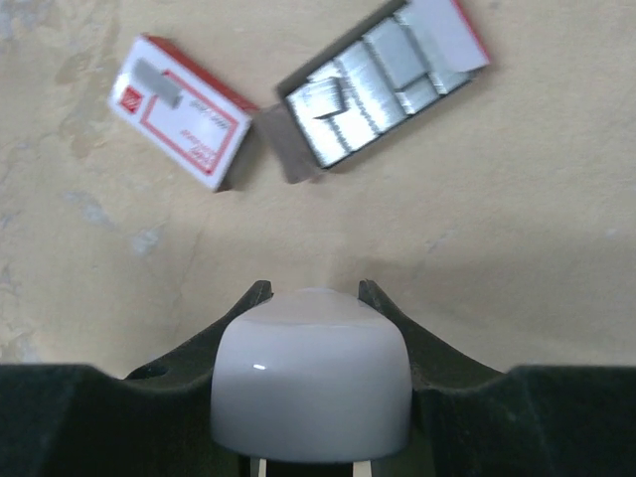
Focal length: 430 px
Which is closer to where the photo was taken from, pixel [389, 51] or pixel [238, 62]?

pixel [389, 51]

Find the distance between pixel [341, 431] and the camera.

7.1cm

Depth to pixel [108, 92], please.

21.8cm

Pixel [108, 92] is how far from pixel [341, 431]?

21.1cm

Distance between pixel [42, 49] and pixel [626, 222] please

28.3cm

Find the depth of pixel [42, 49].

22.8cm

Depth to pixel [150, 228], please.

22.4cm

